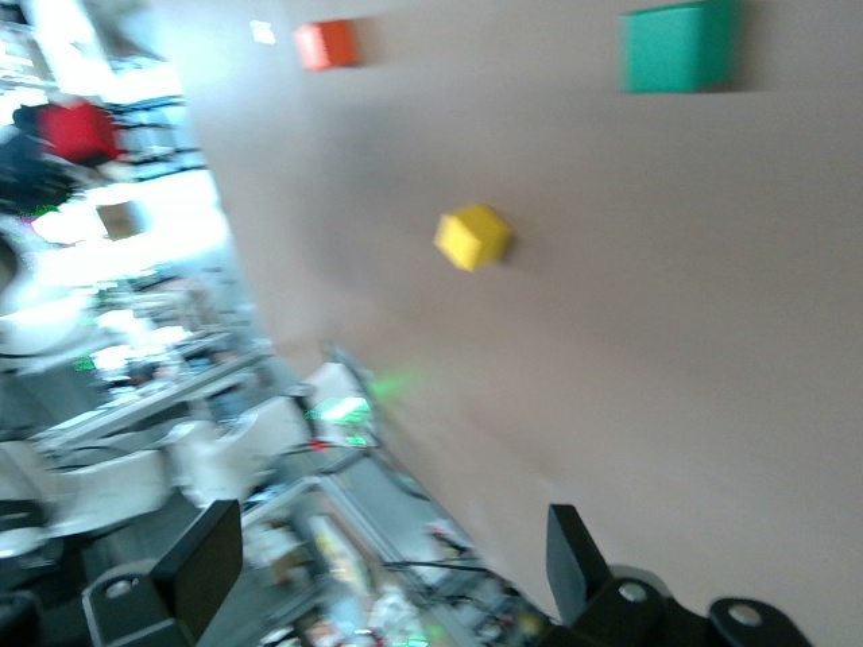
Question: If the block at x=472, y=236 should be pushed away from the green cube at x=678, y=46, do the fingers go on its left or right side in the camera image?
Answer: Right

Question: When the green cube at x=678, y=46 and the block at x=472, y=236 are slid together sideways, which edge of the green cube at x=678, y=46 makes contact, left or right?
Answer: Left

